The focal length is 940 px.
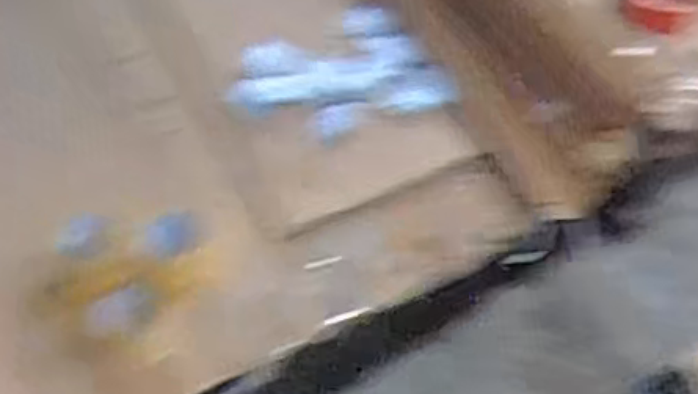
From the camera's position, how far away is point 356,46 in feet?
4.735

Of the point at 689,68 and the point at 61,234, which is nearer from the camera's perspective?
the point at 61,234

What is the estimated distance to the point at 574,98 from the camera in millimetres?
1308

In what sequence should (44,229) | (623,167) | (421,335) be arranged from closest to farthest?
1. (44,229)
2. (623,167)
3. (421,335)

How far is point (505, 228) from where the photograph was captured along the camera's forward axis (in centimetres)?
131.8

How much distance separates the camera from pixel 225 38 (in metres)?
1.733

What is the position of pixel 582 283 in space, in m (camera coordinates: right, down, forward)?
(0.522, 0.193, 2.062)

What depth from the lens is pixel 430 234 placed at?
128.0cm

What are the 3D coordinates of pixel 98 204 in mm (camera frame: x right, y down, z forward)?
(-324, 10, 1235)

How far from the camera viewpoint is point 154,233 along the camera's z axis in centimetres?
123.8

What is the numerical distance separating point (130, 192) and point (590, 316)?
3.930 ft

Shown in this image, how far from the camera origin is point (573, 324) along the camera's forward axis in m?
2.082

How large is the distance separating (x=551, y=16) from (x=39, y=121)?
783 millimetres

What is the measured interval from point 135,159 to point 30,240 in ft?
0.558

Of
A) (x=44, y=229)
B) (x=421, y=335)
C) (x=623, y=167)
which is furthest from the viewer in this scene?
(x=421, y=335)

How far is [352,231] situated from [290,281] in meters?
0.110

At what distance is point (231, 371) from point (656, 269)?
1.207 meters

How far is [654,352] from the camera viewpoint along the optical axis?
2.102 metres

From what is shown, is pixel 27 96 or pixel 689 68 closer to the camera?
pixel 27 96

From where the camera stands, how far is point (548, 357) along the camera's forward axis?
2.034 m

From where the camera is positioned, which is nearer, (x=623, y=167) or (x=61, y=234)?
(x=61, y=234)

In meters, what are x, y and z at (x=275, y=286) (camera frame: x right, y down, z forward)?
(-0.100, 0.121, 1.279)

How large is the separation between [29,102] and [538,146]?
68.9 cm
